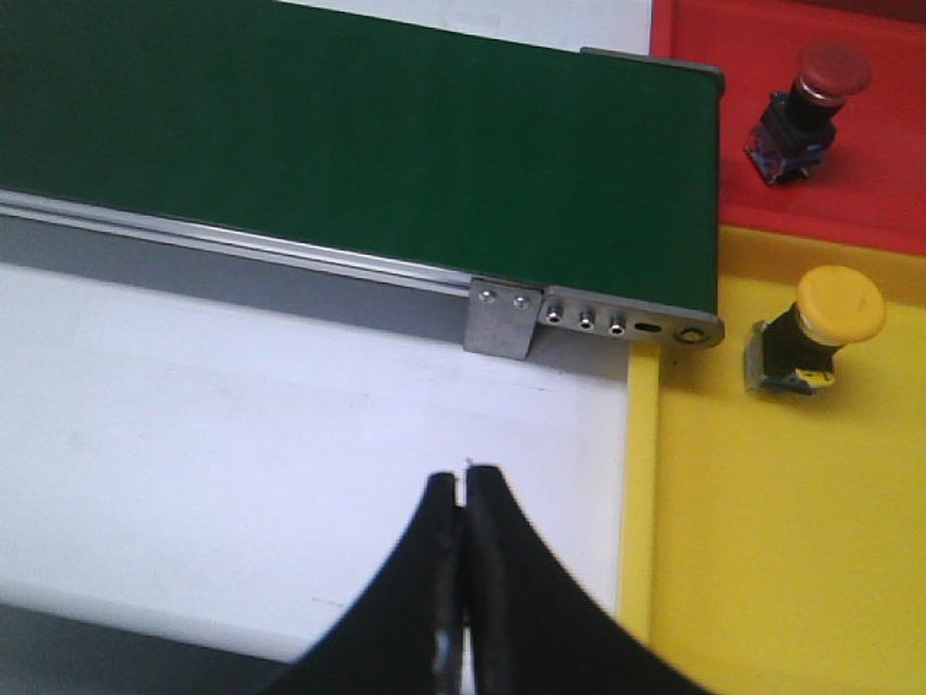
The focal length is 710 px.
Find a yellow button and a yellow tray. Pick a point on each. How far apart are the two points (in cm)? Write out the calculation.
Yellow button: pixel (841, 304), depth: about 31.3 cm
Yellow tray: pixel (773, 563), depth: about 33.1 cm
Difference across the image: about 12.1 cm
Depth difference = 33.1 - 31.3 = 1.8 cm
Total distance = sqrt(difference across the image^2 + depth difference^2) = sqrt(12.1^2 + 1.8^2) = 12.2 cm
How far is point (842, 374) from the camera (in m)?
0.380
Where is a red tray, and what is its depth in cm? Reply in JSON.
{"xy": [863, 199], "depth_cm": 43.6}
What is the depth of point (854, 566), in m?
0.332
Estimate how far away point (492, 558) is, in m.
0.085
